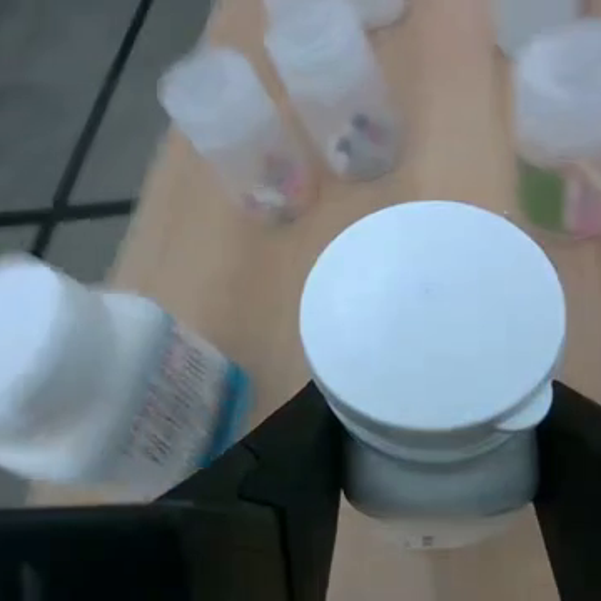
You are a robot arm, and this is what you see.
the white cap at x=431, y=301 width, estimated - 36 mm.
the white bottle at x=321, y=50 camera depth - 180 mm.
